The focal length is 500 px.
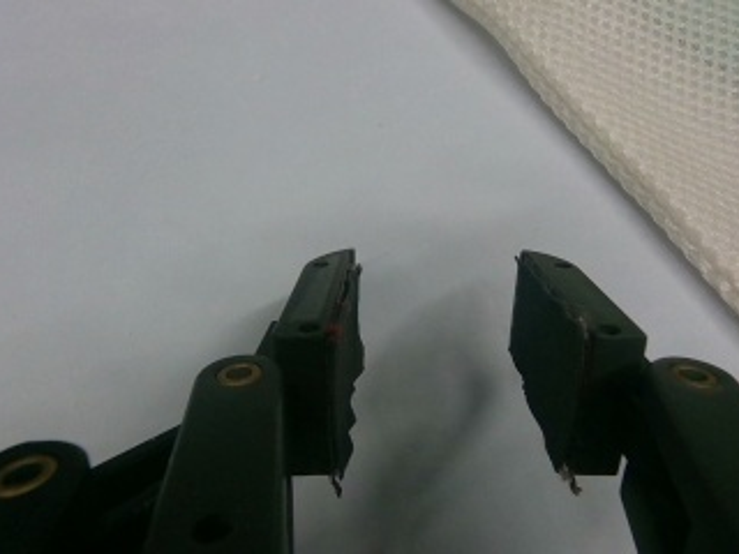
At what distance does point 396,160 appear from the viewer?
14.8 cm

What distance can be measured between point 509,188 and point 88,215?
0.118 meters

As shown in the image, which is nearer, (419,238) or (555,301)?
(555,301)

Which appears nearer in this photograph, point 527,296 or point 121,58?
point 527,296

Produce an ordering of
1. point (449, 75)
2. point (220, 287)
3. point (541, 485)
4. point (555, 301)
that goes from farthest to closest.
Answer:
1. point (449, 75)
2. point (220, 287)
3. point (541, 485)
4. point (555, 301)

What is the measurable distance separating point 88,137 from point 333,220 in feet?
0.265

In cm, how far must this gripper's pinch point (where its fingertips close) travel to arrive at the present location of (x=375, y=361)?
2.0

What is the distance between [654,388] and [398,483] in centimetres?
6.2

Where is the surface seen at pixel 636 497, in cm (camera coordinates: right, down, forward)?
(3.7, 3.0, 6.7)

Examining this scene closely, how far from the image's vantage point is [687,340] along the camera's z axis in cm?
12.2

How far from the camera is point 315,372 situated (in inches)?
2.89

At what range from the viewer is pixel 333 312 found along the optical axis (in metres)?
0.079

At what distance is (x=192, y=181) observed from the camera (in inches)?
5.74

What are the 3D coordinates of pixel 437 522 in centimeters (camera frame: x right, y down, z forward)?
(1.4, 5.2, 10.5)

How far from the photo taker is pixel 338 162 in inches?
5.84

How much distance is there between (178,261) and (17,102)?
0.083 meters

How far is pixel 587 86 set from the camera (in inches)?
6.03

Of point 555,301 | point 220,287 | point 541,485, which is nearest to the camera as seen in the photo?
point 555,301

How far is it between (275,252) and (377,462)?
6.0 cm

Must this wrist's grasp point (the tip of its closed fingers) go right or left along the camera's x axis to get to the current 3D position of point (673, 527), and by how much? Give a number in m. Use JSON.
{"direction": "right", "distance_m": 0.022}

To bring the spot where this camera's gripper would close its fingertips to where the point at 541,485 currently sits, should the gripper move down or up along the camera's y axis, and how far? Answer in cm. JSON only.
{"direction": "down", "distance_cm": 3.8}

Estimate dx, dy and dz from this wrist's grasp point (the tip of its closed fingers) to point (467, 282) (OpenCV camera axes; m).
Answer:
(0.011, -0.006, 0.017)

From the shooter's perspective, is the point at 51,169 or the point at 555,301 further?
the point at 51,169

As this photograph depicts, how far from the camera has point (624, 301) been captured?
127 millimetres

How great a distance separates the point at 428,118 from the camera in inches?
6.13

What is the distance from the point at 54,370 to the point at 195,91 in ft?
0.306

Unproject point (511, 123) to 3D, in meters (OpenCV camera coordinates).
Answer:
(0.044, -0.048, 0.154)
